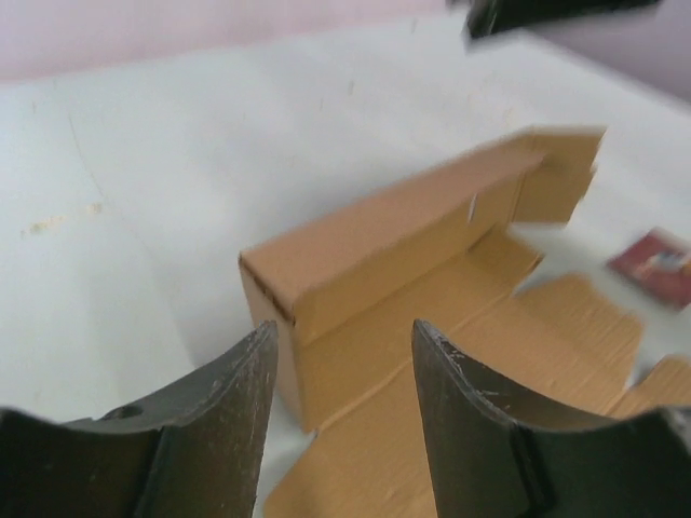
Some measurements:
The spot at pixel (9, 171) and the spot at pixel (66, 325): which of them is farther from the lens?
spot at pixel (9, 171)
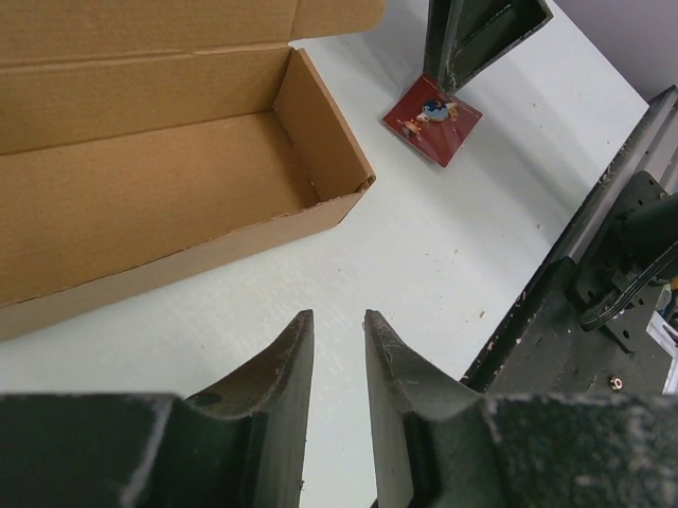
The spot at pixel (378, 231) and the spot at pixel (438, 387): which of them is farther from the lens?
spot at pixel (378, 231)
